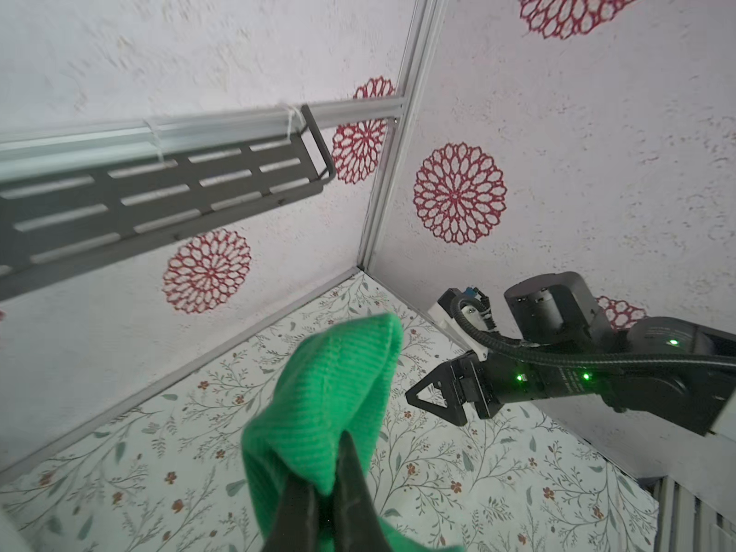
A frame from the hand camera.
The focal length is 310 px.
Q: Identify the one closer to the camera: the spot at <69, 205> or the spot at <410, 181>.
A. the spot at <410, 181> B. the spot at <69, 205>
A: B. the spot at <69, 205>
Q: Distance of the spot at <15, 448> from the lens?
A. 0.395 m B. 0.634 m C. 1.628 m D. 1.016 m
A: A. 0.395 m
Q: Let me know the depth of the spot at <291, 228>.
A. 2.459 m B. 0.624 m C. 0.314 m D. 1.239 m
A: B. 0.624 m
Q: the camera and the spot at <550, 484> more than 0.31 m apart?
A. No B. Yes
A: B. Yes
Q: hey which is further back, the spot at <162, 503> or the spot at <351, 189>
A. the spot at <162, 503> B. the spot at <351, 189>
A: B. the spot at <351, 189>
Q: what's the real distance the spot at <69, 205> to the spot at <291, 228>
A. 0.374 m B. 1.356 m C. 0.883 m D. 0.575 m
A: A. 0.374 m
